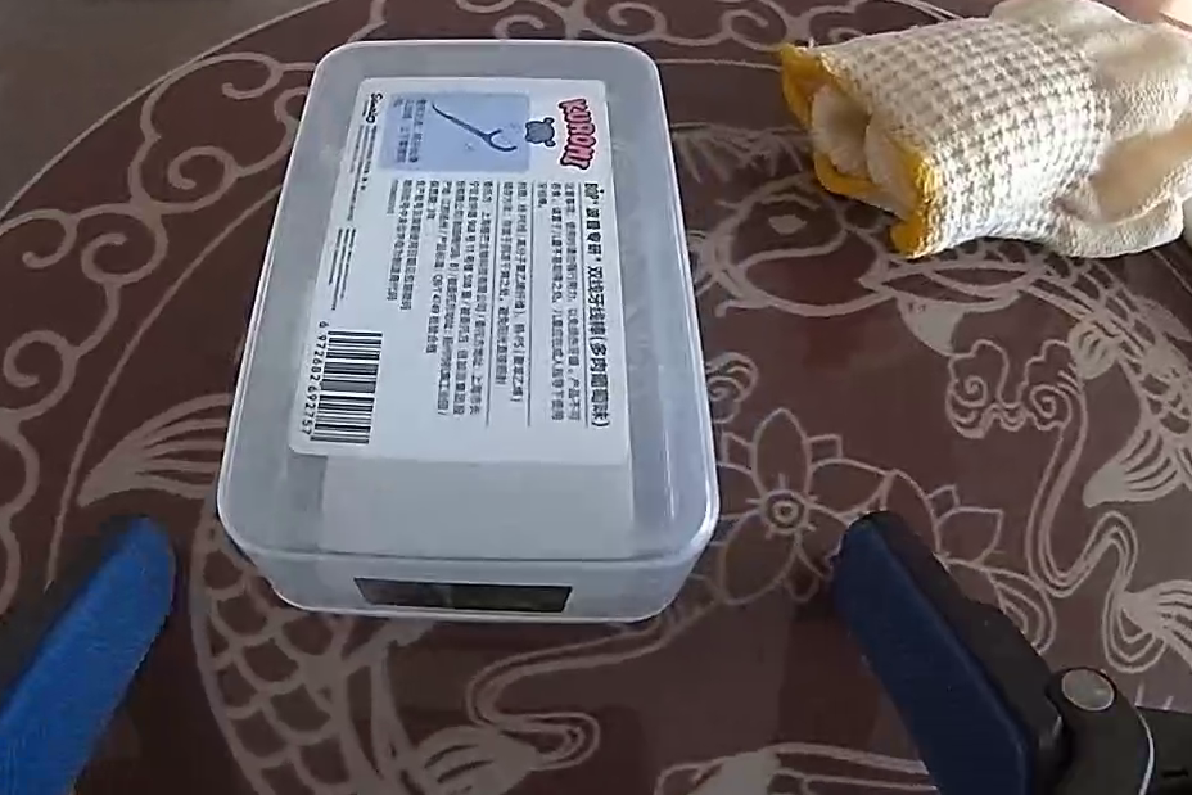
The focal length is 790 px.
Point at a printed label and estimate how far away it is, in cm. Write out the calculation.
Pixel: (466, 331)
Endpoints: (321, 267), (619, 270)
Span in the image = sqrt((619 - 321)**2 + (270 - 267)**2) = 298 px
True span ~ 3.9 cm
Distance from the camera = focal length * true span / span in the image = 790 * 3.9 / 298 = 10.3 cm
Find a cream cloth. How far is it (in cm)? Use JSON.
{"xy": [1059, 122], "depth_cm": 11.7}
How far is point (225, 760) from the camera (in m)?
0.094
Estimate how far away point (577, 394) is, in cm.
9.3
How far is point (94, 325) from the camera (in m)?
0.136
